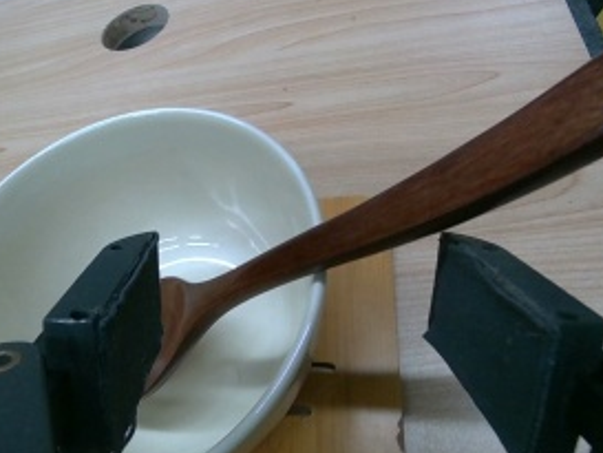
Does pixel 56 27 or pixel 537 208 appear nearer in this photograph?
pixel 537 208

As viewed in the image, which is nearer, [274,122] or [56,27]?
[274,122]

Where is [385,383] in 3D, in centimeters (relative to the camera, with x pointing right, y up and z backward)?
(2.7, -5.2, -16.2)

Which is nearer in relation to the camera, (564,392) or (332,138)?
(564,392)

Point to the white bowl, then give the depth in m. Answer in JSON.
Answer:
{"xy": [40, 222], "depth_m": 0.162}

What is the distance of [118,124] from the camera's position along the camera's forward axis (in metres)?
0.159

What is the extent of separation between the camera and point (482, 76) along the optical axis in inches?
9.24

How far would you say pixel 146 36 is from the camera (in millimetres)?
313

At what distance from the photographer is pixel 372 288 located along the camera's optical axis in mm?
182

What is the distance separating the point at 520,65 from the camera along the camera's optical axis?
0.234m

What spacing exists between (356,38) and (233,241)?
151 millimetres

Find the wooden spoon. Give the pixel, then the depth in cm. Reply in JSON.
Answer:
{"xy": [453, 184], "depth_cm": 7.0}

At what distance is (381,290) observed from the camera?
0.181 m

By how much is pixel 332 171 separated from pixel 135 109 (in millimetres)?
129

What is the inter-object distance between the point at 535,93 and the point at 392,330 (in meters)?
0.130

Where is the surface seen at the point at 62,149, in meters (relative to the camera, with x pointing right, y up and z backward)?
(-0.082, 0.027, -0.158)

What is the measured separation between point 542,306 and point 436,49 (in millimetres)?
208

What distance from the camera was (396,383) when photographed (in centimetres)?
16.1

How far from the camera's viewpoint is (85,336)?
6.5 cm
